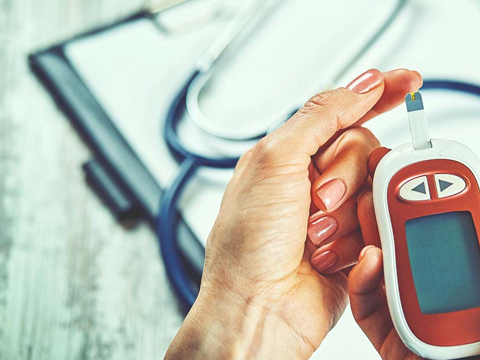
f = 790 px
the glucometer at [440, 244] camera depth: 33.9 centimeters
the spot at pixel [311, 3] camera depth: 49.7 centimeters
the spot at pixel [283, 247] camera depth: 36.7 centimeters
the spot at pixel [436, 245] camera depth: 33.9 centimeters
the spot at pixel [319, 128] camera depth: 37.3 centimeters
